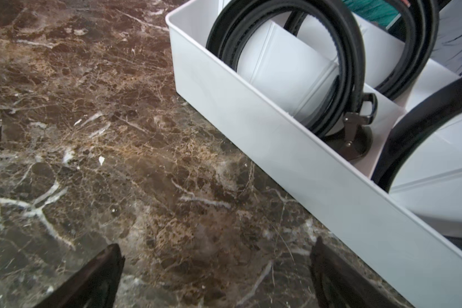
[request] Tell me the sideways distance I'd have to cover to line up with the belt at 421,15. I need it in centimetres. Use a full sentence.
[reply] Centering the tool tip on the belt at 421,15 calls for a sideways translation of 17.0 centimetres to the right.
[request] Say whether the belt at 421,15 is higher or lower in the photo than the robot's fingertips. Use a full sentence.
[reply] In the photo, the belt at 421,15 appears higher than the robot's fingertips.
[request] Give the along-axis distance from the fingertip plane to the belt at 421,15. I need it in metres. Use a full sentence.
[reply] Ignoring sideways offset, the belt at 421,15 is ahead of the fingertips along the approach axis by 0.123 metres.
